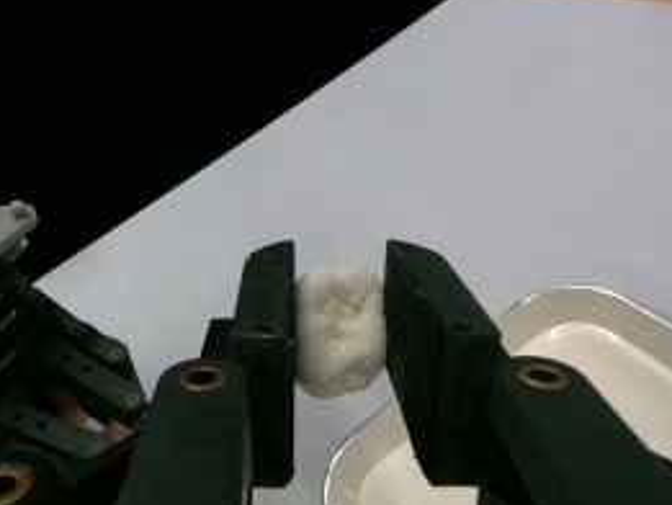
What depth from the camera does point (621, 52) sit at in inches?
14.93

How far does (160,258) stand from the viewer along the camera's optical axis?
16.77 inches

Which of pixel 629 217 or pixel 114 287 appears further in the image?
pixel 114 287

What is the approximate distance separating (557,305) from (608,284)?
0.033m

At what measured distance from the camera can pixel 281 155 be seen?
1.518ft

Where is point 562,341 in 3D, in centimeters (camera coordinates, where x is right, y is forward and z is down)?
(9.7, 25.0, 3.9)

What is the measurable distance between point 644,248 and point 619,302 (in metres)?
0.050

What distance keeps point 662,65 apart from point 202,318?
32.4cm

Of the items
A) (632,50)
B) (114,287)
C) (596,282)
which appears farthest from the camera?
(114,287)

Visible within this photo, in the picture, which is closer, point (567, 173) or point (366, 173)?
point (567, 173)

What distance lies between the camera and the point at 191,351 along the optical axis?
1.112 ft

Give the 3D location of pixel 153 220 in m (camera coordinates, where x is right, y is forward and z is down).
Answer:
(-0.159, 0.473, -0.028)

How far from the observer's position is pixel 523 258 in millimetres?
292

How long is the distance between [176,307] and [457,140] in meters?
0.221

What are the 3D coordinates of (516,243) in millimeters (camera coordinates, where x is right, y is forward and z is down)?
(94, 302, -5)

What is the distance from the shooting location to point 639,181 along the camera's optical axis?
29.8cm

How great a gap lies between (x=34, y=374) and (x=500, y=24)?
1.421 ft

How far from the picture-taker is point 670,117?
32.1cm

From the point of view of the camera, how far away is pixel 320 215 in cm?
38.5

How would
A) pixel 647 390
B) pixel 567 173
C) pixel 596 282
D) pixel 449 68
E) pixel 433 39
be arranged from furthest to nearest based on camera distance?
pixel 433 39 > pixel 449 68 > pixel 567 173 > pixel 596 282 > pixel 647 390

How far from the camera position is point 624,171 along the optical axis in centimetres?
30.7

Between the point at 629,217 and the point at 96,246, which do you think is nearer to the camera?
the point at 629,217

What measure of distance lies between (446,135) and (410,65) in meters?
0.119
